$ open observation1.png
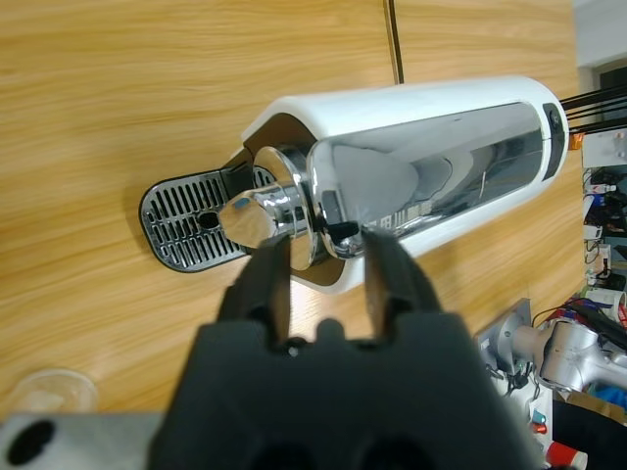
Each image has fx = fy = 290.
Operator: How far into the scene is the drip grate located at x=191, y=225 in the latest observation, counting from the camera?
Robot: Roughly 260mm from the viewpoint.
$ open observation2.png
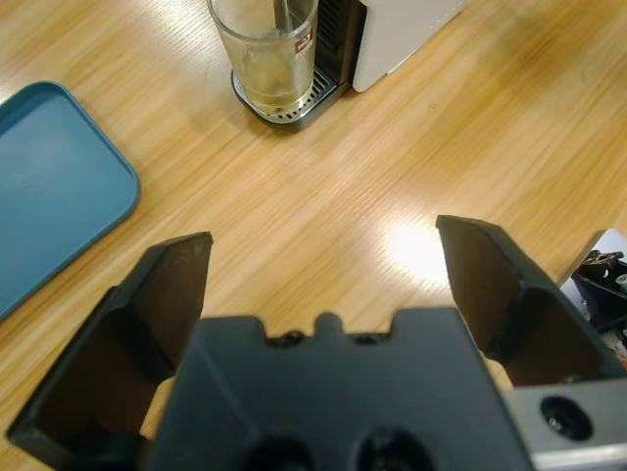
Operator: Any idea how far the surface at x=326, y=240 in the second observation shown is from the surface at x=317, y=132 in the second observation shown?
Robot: roughly 110mm
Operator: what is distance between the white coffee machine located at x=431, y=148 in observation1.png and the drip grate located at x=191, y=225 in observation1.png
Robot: Estimated: 208mm.
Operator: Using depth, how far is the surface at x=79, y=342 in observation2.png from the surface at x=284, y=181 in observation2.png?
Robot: Approximately 239mm.
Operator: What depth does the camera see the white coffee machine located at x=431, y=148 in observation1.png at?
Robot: The depth is 140mm.
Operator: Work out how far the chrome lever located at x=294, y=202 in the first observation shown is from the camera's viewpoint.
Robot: Its depth is about 134mm.
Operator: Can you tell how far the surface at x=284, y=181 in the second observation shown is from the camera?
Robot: About 283mm.
